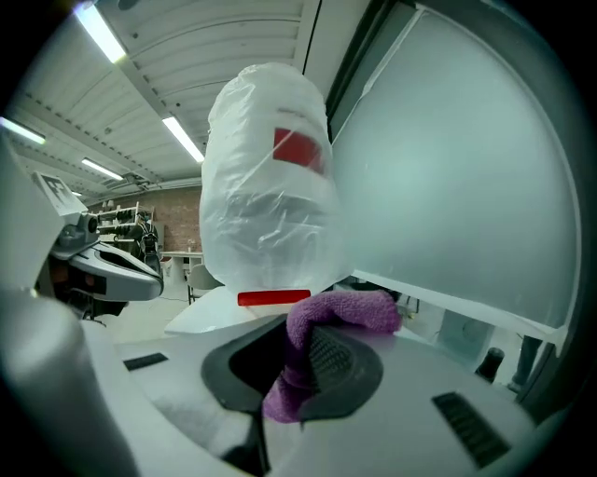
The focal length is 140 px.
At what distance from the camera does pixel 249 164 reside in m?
0.158

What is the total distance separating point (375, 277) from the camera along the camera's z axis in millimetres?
697

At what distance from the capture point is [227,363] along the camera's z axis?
42mm

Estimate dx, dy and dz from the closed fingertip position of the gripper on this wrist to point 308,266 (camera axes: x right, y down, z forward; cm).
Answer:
(1.9, -2.2, 8.2)

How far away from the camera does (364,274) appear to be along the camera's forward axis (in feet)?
2.637

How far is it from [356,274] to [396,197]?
1.767 feet

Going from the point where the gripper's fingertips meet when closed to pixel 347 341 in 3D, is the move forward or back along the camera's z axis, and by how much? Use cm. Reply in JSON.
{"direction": "back", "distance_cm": 4.4}

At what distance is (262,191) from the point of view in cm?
16.1

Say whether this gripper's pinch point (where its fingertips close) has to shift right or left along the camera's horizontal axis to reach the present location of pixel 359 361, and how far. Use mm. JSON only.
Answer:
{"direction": "right", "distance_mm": 31}

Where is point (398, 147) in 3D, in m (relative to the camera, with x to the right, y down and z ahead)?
(0.447, -0.432, 0.484)

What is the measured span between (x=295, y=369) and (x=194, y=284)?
1.529 meters

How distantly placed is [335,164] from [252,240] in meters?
1.384

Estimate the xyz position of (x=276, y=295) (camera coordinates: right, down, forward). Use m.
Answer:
(-0.031, 0.073, 0.189)

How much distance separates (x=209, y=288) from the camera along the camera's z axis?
1.218 meters

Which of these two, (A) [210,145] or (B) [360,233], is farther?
(B) [360,233]

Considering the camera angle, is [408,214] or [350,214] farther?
[350,214]

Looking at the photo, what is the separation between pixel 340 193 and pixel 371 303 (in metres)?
1.235

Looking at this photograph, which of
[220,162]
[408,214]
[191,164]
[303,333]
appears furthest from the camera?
[191,164]

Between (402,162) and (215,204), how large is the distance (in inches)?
27.86

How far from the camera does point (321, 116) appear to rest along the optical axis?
196 mm

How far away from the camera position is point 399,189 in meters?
0.524

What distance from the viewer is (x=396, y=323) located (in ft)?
0.242

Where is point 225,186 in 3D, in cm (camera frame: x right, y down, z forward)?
(-9.3, -7.2, 15.9)

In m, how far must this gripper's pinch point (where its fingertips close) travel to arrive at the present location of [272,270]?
0.078

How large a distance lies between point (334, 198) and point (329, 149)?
0.302 feet

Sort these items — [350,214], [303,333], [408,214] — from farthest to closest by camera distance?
[350,214]
[408,214]
[303,333]

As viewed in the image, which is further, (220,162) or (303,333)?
(220,162)
